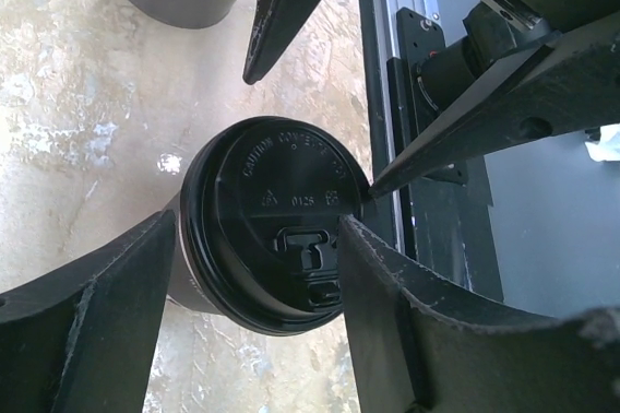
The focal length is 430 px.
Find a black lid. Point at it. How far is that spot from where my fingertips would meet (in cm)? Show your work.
Where the fingertips would meet: pixel (254, 224), depth ~ 14.8 cm
Black lid: pixel (272, 184), depth ~ 16.6 cm
Forward = object depth - fingertip depth = 16.6 - 14.8 = 1.8 cm
Right of the fingertips ~ 0.6 cm
Down from the fingertips ~ -1.3 cm
Distance = sqrt(forward**2 + right**2 + down**2) = sqrt(1.8**2 + 0.6**2 + (-1.3)**2) = 2.3 cm
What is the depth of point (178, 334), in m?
0.244
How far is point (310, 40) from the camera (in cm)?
39.3
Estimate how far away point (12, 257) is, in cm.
21.4
